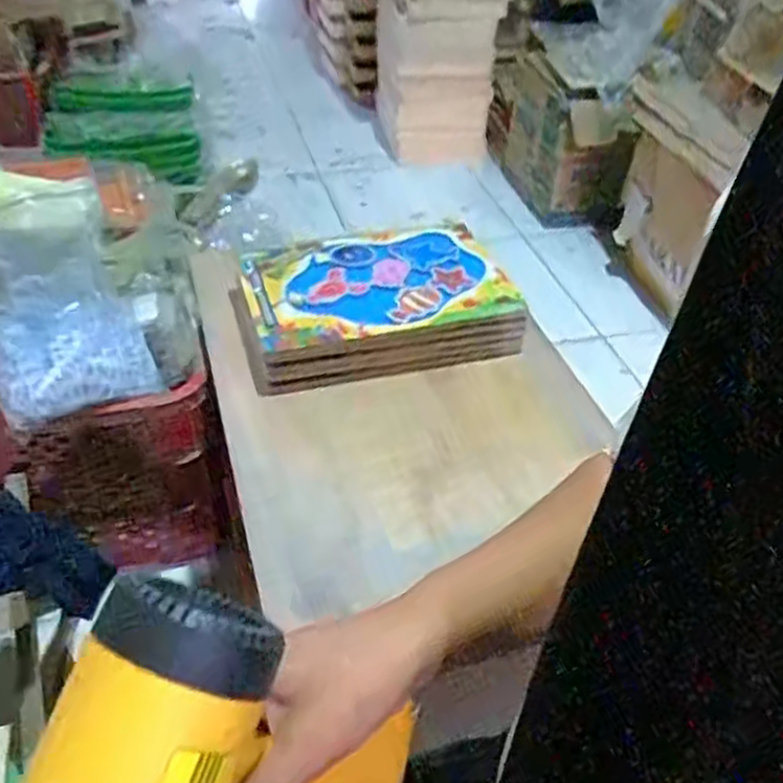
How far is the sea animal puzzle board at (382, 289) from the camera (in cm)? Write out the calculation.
Opposite edges: (250, 313), (502, 271)
Real size ≈ 30.6 cm
Size in pixels = √((502 − 250)² + (313 − 271)²) = 255 px
Focal length ≈ 770 px
Distance = focal length × real size ÷ size in pixels = 770 × 30.6 ÷ 255 = 92.4 cm
